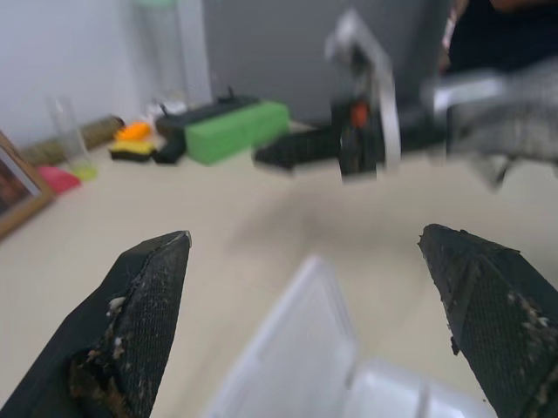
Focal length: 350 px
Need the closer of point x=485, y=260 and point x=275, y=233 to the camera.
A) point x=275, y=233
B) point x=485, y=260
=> B
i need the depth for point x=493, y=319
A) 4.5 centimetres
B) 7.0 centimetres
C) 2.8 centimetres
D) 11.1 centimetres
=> B
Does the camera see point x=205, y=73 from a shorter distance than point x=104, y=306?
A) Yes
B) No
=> B
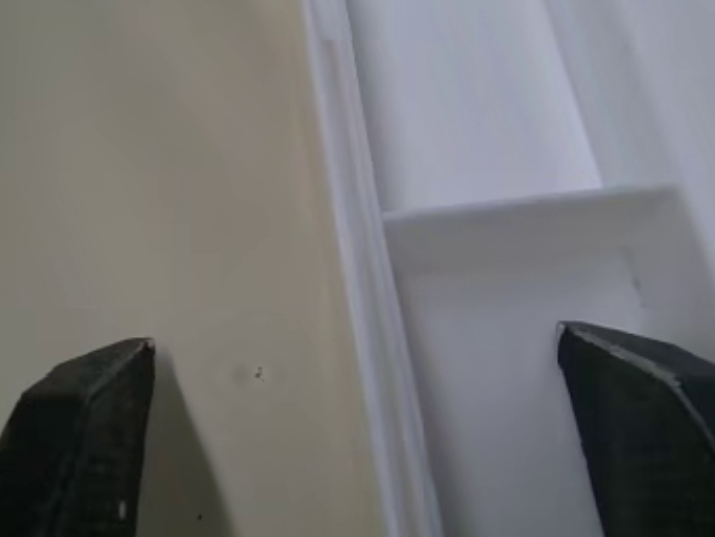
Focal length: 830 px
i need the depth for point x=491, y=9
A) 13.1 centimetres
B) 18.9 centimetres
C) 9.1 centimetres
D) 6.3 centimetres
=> A
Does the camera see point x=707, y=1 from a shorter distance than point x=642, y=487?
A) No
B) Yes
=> A
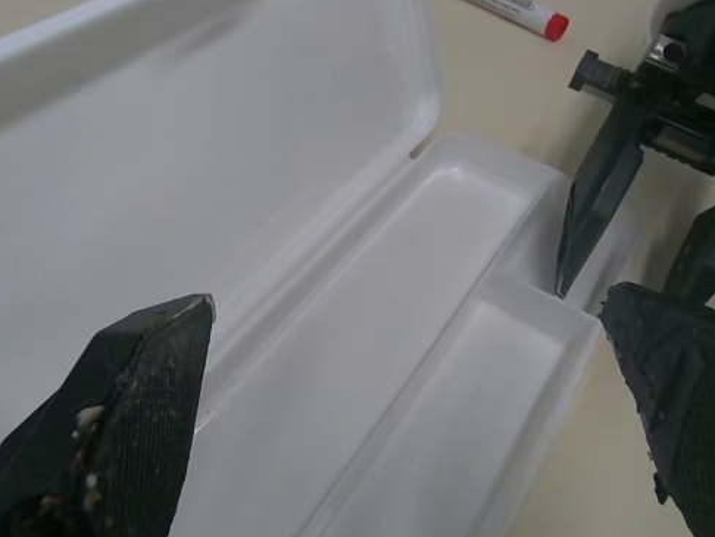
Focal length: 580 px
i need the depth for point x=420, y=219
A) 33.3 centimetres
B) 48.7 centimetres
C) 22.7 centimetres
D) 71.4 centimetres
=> C
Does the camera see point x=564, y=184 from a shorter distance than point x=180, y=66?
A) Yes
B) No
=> B
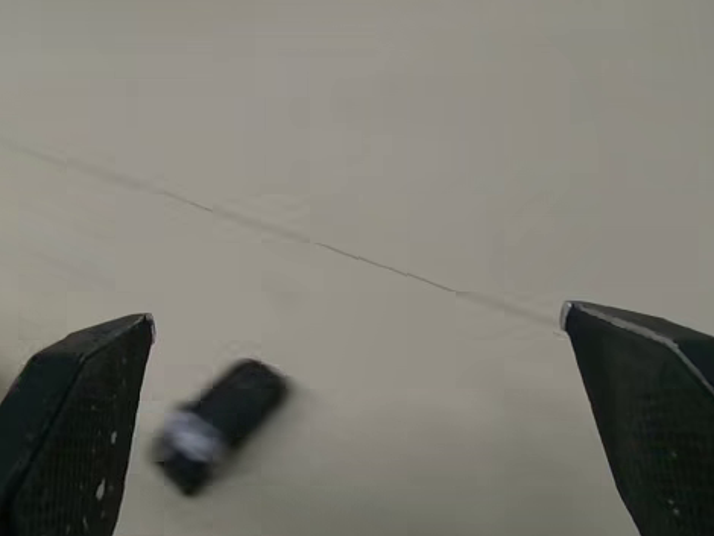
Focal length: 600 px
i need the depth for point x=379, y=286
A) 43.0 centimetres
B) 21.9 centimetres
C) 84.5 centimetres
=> B
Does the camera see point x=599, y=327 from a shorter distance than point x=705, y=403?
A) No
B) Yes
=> A
